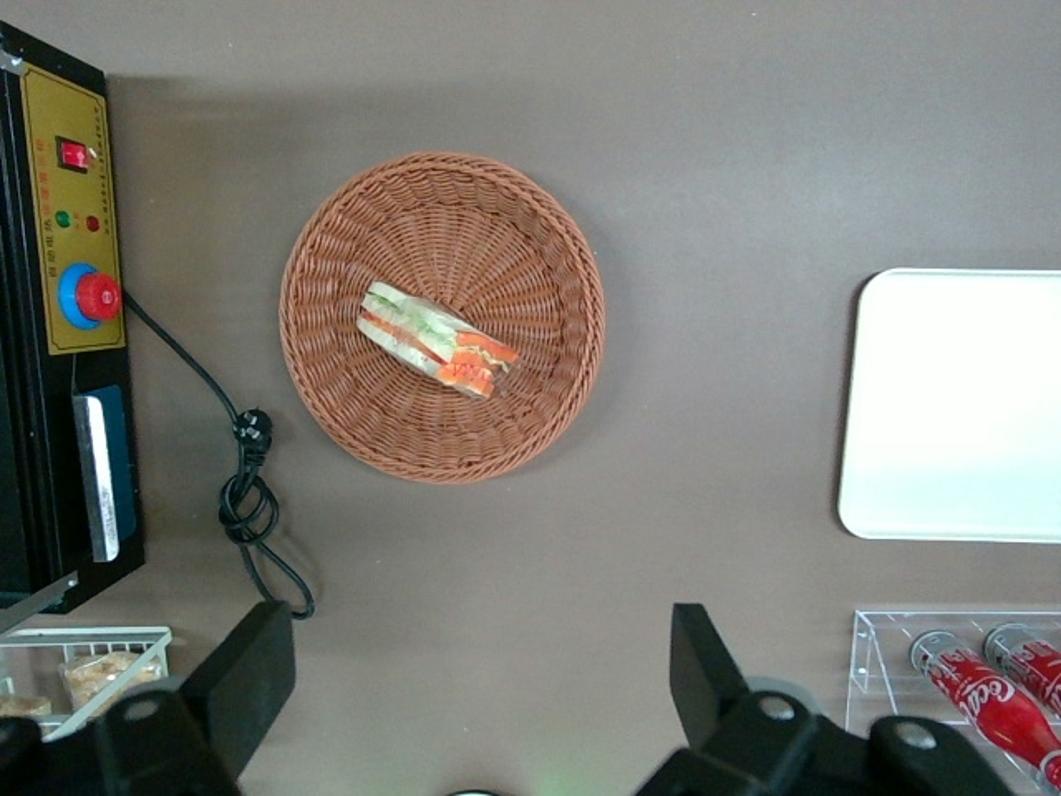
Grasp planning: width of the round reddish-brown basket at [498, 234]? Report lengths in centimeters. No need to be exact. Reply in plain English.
About 29 centimeters, judging by the image.
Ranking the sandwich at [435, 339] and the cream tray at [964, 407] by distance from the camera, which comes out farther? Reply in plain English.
The more distant is the cream tray.
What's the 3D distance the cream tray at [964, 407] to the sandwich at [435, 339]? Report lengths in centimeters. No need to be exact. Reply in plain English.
51 centimeters or so.
